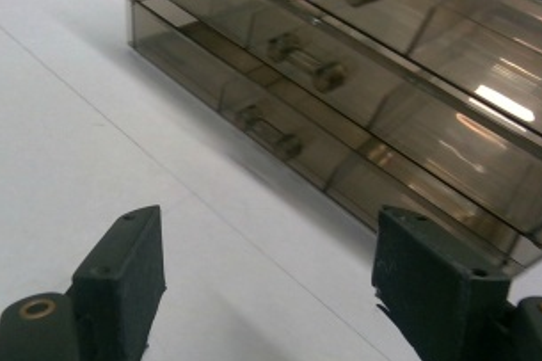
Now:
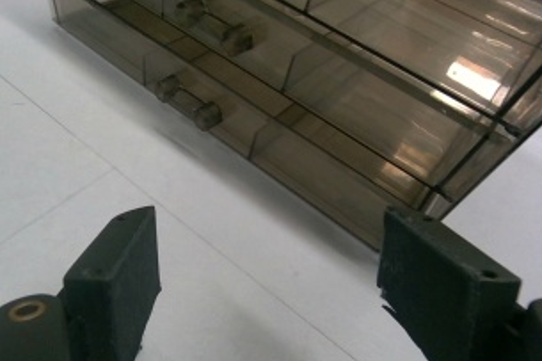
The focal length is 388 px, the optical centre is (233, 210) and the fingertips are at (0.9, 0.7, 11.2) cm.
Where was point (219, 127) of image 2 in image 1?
[297, 159]
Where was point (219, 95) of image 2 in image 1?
[300, 127]
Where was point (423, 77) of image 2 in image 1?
[525, 123]
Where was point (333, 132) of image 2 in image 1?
[417, 170]
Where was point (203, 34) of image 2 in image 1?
[294, 70]
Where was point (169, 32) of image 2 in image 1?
[248, 62]
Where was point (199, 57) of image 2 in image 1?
[273, 85]
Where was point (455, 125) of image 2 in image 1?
out of view
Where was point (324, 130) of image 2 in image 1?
[407, 168]
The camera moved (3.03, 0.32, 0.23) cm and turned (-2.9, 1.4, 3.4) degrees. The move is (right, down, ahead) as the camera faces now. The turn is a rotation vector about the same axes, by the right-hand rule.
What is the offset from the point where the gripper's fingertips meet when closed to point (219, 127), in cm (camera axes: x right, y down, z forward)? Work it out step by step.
Same point in image 1: (297, 159)
Lens distortion: small
Without the rotation = (297, 159) rotated by (2.9, -1.4, -3.4) degrees = (284, 136)
Disparity in x = 284 - 219 = 65 px
Pixels from centre = 284 - 233 = 51 px
Depth = (focal length * move right - pixels from centre * move ahead) / disparity = (388 * 3.03 - 51 * 0.23) / 65 = (1175.64 - 11.73) / 65 = 1163.91 / 65 = 17.9 cm
Right of the camera = (x - centre x) * depth / focal length = (219 - 233) * 17.9 / 388 = -0.6 cm
Down from the camera = (y - centre y) * depth / focal length = (127 - 210) * 17.9 / 388 = -3.8 cm
Offset = (right, down, depth) - fingertips = (-0.6, -3.8, 17.9) - (0.9, 0.7, 11.2) = (-1.5, -4.5, 6.7) cm
Would closing now pinch that exact spot? no
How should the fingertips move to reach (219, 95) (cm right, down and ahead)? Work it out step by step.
Same point in image 1: (300, 127)
Lens distortion: small
Without the rotation = (300, 127) rotated by (2.9, -1.4, -3.4) degrees = (285, 103)
Disparity in x = 285 - 219 = 66 px
Pixels from centre = 285 - 233 = 52 px
Depth = (focal length * move right - pixels from centre * move ahead) / disparity = (388 * 3.03 - 52 * 0.23) / 66 = (1175.64 - 11.96) / 66 = 1163.68 / 66 = 17.6 cm
Right of the camera = (x - centre x) * depth / focal length = (219 - 233) * 17.6 / 388 = -0.6 cm
Down from the camera = (y - centre y) * depth / focal length = (95 - 210) * 17.6 / 388 = -5.2 cm
Offset = (right, down, depth) - fingertips = (-0.6, -5.2, 17.6) - (0.9, 0.7, 11.2) = (-1.5, -5.9, 6.4) cm
Would closing now pinch that exact spot? no
